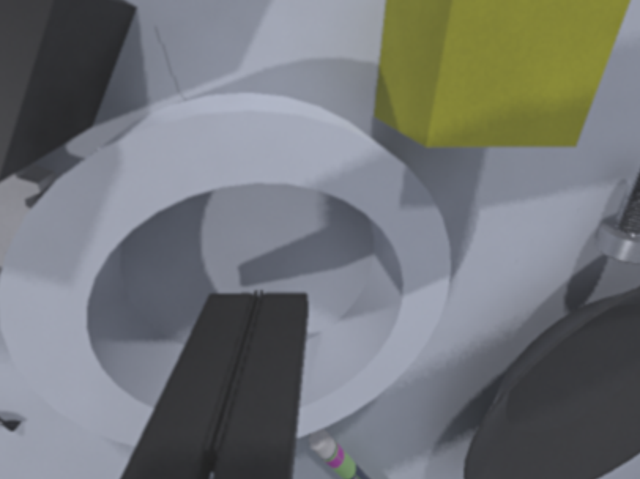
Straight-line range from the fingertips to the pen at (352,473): 11.9 centimetres.
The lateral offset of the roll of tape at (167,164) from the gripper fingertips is 0.9 centimetres to the left.
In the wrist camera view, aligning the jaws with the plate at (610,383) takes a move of 18.5 centimetres to the right and 11.7 centimetres down.
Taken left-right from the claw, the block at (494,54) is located 5.2 centimetres to the right.
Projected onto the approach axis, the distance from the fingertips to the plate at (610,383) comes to 5.1 centimetres.
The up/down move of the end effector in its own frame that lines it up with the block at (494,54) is 6.6 centimetres up.
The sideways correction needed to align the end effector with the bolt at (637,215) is 13.5 centimetres to the right.
